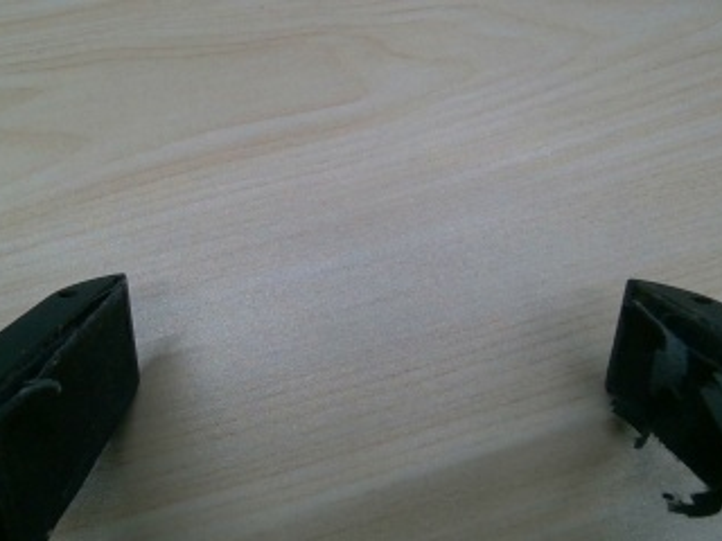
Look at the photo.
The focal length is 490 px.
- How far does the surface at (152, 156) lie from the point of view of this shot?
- roughly 11.7 cm
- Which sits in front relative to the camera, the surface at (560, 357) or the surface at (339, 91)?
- the surface at (560, 357)
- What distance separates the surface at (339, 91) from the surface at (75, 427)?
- roughly 10.0 cm
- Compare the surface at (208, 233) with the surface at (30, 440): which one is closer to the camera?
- the surface at (30, 440)
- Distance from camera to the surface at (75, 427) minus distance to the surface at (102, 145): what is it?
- roughly -5.0 cm
